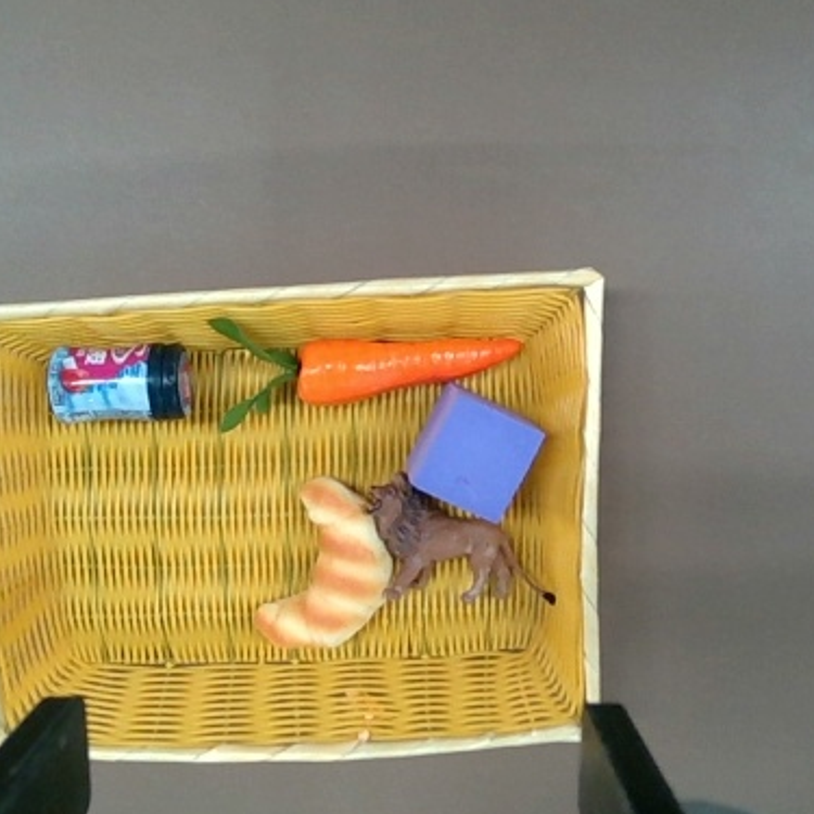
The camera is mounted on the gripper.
The gripper needs to line up with the yellow wicker tray near (x=124, y=543); what side-to-side move does that take?
=> For the yellow wicker tray near (x=124, y=543): 17.1 cm left.
In this image, is the striped croissant toy near (x=352, y=574) less than 18 cm from the tips of the fingers?
=> no
30 cm forward along the gripper axis — would that still leave it short of the yellow wicker tray near (x=124, y=543)?
=> yes
